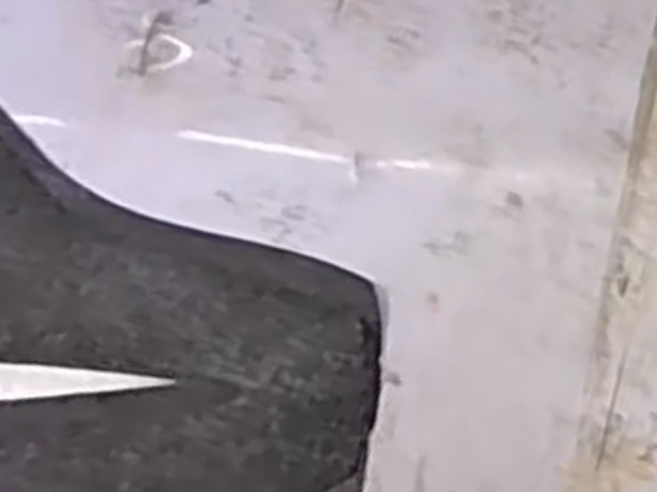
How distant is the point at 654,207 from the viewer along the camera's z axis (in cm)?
39.2

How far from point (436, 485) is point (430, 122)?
4.97 inches

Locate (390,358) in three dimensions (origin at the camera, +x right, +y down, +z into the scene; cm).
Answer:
(2.2, 3.7, 40.0)

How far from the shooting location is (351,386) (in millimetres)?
393

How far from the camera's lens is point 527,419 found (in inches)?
15.09

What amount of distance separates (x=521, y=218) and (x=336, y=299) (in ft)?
0.22

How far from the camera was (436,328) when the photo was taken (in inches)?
15.75

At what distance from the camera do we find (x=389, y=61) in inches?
17.04

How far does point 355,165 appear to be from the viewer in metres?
0.42

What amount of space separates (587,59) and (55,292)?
0.652ft

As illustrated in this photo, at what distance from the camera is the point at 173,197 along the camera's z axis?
0.44 meters

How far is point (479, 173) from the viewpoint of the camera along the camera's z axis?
1.350ft

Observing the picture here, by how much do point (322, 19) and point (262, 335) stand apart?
12.1cm

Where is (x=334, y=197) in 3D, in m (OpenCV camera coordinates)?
(0.003, -0.017, 0.422)

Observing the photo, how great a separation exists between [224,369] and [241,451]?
0.089 feet

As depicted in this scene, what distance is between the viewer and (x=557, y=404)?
38.2cm

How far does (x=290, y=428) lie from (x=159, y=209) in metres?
0.10

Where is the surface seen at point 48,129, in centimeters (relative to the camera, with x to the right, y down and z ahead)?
(-9.9, -4.4, 46.2)
